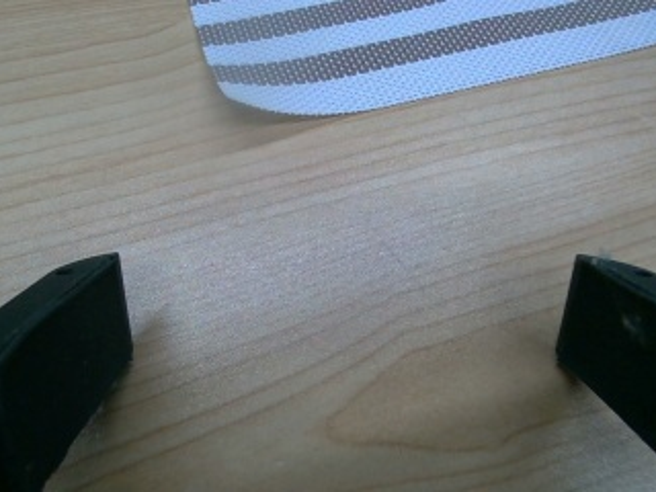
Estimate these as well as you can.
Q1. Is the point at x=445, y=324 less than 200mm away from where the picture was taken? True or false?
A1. True.

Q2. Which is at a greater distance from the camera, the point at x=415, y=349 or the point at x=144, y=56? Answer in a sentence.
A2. Comparing the point at x=415, y=349 with the point at x=144, y=56, the object at greater depth is the point at x=144, y=56.

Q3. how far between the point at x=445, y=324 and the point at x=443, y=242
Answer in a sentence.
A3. Between the point at x=445, y=324 and the point at x=443, y=242, the distance is 21mm.

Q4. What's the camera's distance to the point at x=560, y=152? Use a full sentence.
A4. The distance between the camera and the point at x=560, y=152 comes out to 127mm.

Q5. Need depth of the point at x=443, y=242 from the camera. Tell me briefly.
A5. The point at x=443, y=242 appears at a camera distance of 113mm.

